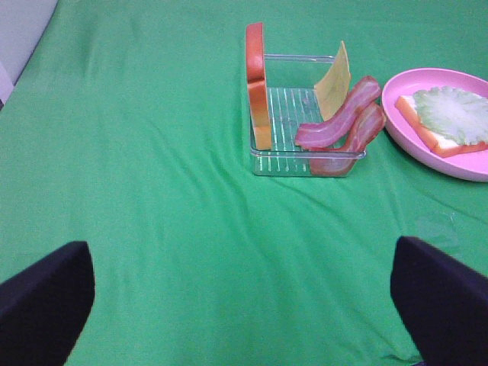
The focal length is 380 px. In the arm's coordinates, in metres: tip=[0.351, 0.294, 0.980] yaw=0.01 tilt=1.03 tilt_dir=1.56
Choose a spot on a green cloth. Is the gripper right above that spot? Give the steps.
Green cloth: pixel (226, 266)
Spot straight below the gripper: below the image
Gap right in the image ≈ -0.003 m
Gap up in the image ≈ 0.107 m
Image right, in the arm's axes = (cos(yaw), sin(yaw)) = (cos(0.01), sin(0.01)) = (1.000, 0.010)
Image up, in the arm's axes = (-sin(yaw), cos(yaw)) = (-0.010, 1.000)
Move = gap right × image right + gap up × image up = -0.003 × (1.000, 0.010) + 0.107 × (-0.010, 1.000) = (-0.004, 0.107) m
Goal = tip + move = (0.351, 0.294) + (-0.004, 0.107) = (0.347, 0.401) m
Distance to move = √((-0.004)² + 0.107²) = 0.107 m
Lined up (within 0.02 m)? 0.107 ≥ 0.02, so no
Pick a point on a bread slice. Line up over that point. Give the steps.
Bread slice: pixel (443, 146)
Spot straight below the gripper: below the image
Gap right in the image ≈ 0.268 m
Gap up in the image ≈ 0.267 m
Image right, in the arm's axes = (cos(yaw), sin(yaw)) = (cos(0.01), sin(0.01)) = (1.000, 0.010)
Image up, in the arm's axes = (-sin(yaw), cos(yaw)) = (-0.010, 1.000)
Move = gap right × image right + gap up × image up = 0.268 × (1.000, 0.010) + 0.267 × (-0.010, 1.000) = (0.265, 0.270) m
Goal = tip + move = (0.351, 0.294) + (0.265, 0.270) = (0.616, 0.564) m
Distance to move = √(0.265² + 0.270²) = 0.378 m
Lined up already (within 0.02 m)? 0.378 ≥ 0.02, so no
